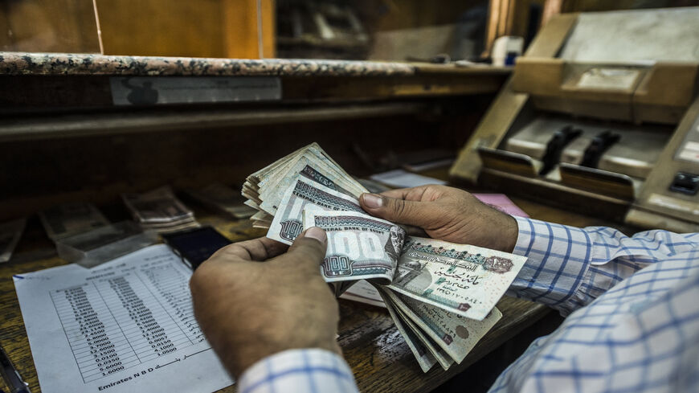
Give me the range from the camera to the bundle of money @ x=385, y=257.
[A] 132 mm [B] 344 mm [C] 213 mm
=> B
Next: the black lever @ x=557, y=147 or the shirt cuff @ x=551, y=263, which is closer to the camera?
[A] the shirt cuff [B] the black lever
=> A
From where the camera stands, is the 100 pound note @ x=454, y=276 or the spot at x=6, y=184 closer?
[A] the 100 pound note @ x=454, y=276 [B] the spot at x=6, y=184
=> A
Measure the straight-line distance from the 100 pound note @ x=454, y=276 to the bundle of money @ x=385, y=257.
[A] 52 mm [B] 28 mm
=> A
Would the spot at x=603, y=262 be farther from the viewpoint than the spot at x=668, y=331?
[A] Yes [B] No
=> A
